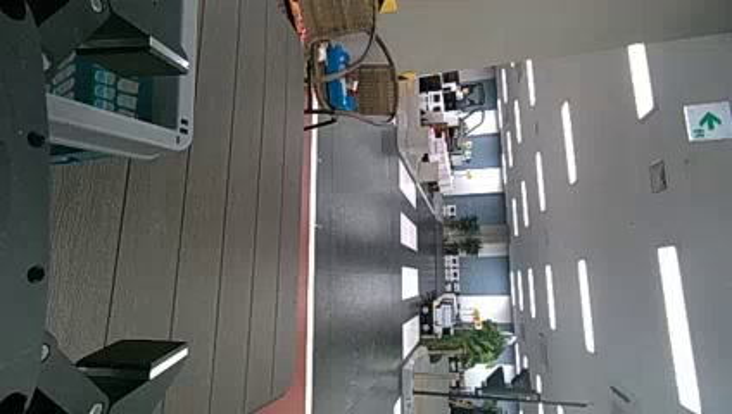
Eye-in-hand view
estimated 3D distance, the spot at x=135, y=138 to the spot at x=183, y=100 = 2.3 in
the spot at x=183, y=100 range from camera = 10.3 in
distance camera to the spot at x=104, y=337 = 14.4 in
